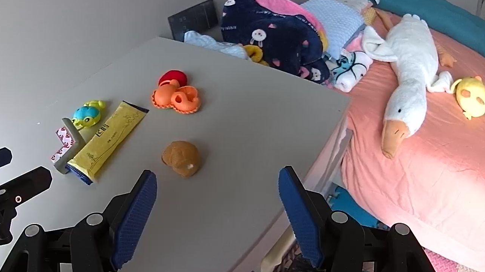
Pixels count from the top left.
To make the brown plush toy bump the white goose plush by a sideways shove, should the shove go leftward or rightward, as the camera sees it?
rightward

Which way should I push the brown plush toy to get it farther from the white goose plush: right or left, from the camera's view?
left

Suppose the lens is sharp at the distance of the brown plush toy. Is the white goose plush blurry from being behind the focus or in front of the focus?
behind the focus

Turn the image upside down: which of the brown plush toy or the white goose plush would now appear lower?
the white goose plush

